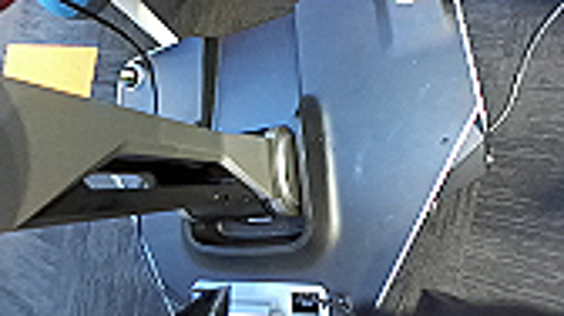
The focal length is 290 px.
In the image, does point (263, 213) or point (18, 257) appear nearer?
point (263, 213)

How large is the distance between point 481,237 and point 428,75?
0.371 meters

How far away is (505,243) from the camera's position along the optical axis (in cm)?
54.5

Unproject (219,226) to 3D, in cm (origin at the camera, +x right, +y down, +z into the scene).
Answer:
(-9.4, 11.5, 51.1)

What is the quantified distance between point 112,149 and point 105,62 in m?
1.106

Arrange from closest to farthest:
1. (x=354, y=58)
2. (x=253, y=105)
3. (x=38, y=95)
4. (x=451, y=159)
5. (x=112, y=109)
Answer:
(x=38, y=95)
(x=112, y=109)
(x=451, y=159)
(x=354, y=58)
(x=253, y=105)

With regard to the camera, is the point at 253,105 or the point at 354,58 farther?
the point at 253,105

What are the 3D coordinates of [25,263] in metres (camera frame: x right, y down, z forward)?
(-1.006, 0.417, 1.176)

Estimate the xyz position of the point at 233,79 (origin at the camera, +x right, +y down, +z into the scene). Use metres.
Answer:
(-0.078, -0.157, 0.563)

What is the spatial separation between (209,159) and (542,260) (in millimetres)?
616

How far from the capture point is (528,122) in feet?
1.790

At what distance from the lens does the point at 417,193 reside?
0.364 m

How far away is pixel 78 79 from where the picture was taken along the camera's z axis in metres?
1.119

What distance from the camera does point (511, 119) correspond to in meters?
0.557

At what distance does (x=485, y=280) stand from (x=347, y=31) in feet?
1.717

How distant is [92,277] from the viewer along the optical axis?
1028mm

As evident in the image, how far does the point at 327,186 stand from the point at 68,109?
319 millimetres

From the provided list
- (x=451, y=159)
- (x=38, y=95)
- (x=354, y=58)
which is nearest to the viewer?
(x=38, y=95)

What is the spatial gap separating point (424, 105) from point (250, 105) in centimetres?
28.4

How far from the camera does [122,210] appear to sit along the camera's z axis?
19.5cm

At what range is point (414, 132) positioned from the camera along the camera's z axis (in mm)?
378

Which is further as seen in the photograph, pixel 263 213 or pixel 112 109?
pixel 263 213

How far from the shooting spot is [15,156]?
137 millimetres
